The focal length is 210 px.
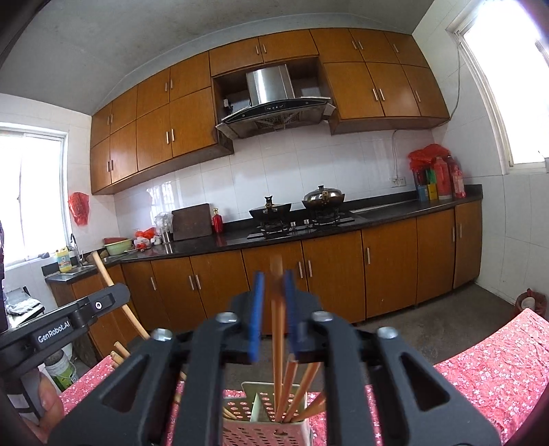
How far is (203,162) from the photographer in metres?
1.890

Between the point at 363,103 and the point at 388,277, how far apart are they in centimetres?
129.8

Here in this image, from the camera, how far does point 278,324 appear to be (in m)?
0.112

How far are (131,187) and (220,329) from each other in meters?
2.592

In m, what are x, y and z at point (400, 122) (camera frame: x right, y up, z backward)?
(1.095, 0.868, -1.449)

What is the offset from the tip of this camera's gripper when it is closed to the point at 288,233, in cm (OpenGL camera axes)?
(8.9, -2.9, -122.1)

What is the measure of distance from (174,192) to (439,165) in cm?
246.1

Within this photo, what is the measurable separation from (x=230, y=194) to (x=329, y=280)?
1149 millimetres

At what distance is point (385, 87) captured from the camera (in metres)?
1.288

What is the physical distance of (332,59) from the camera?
4.277ft

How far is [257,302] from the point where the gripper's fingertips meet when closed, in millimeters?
40

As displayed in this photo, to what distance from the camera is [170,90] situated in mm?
1469

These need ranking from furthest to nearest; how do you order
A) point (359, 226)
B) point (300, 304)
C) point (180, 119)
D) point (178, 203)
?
1. point (178, 203)
2. point (180, 119)
3. point (359, 226)
4. point (300, 304)

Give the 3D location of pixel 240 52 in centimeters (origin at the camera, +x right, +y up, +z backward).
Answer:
(-28.8, 146.4, -136.8)

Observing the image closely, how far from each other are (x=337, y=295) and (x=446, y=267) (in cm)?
91.2

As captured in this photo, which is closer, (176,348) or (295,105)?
(176,348)

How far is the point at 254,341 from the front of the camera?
69 mm

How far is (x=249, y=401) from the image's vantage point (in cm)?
21.5

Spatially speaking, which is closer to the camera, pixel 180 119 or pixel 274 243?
pixel 274 243

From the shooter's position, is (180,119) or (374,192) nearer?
(180,119)

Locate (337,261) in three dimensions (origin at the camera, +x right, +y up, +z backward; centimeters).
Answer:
(39.7, -24.3, -128.7)

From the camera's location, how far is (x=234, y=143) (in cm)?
184.9

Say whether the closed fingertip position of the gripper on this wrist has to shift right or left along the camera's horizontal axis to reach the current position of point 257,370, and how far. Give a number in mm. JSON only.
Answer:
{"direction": "left", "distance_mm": 109}

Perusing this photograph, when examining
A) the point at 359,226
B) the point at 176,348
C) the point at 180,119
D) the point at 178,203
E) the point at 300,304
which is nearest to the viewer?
the point at 176,348

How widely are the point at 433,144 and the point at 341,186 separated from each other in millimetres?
1057

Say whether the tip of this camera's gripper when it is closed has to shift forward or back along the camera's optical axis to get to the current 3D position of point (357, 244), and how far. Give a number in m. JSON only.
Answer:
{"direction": "forward", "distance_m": 1.131}

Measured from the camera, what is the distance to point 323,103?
1.310m
